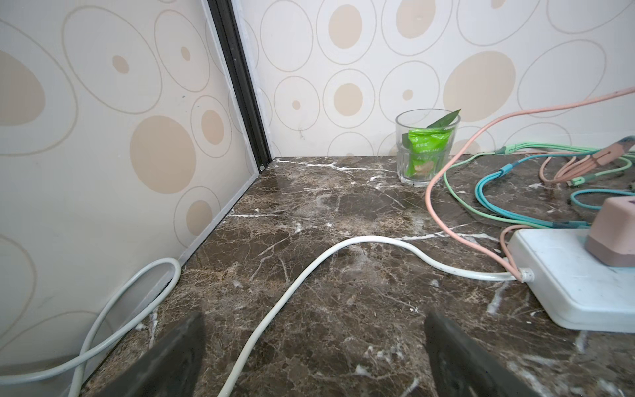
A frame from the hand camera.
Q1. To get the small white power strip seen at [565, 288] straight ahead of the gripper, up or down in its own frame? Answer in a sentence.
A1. In the gripper's own frame, pointing straight at the small white power strip seen at [565, 288] requires the gripper to move down.

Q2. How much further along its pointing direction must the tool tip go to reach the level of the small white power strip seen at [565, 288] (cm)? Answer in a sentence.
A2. The approach depth from the fingertips to the small white power strip seen at [565, 288] is about 5.7 centimeters.

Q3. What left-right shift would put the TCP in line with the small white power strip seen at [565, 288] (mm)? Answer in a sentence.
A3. The TCP must translate sideways to align with the small white power strip seen at [565, 288], by 188 millimeters right.

